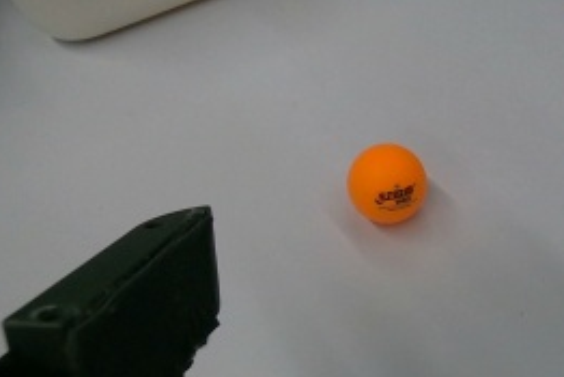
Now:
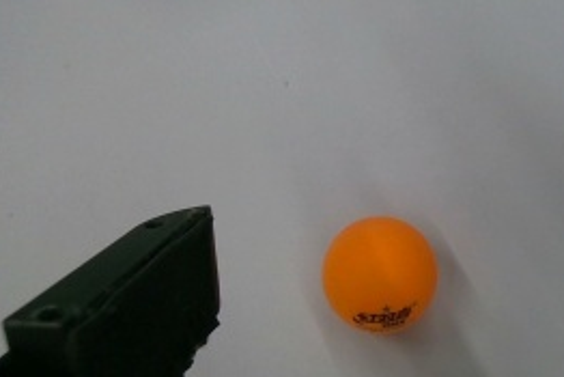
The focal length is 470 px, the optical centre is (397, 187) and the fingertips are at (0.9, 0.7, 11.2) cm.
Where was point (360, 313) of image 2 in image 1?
[380, 193]
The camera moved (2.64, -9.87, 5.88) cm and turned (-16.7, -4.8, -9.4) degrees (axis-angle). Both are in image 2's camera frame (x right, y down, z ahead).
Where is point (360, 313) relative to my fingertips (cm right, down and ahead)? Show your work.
In image 1: (380, 193)
Lens distortion: small
Corrected for the turn = (380, 193) rotated by (16.7, 4.8, 9.4) degrees = (430, 53)
Shift in y = 53 − 313 = -260 px
Pixels from centre = 53 − 187 = -134 px
Depth = (focal length × move down − pixels from centre × move ahead) / shift = (470 × (-9.87) − (-134) × 5.88) / (-260) = (-4638.9 − (-787.92)) / (-260) = -3850.98 / (-260) = 14.8 cm
Right of the camera = (x − centre x) × depth / focal length = (360 − 397) × 14.8 / 470 = -1.2 cm
Down from the camera = (y − centre y) × depth / focal length = (313 − 187) × 14.8 / 470 = 4.0 cm
From the fingertips = (right, down, depth) − fingertips = (-1.2, 4.0, 14.8) − (0.9, 0.7, 11.2) = (-2.1, 3.3, 3.6) cm
Would closing now pinch that exact spot? no
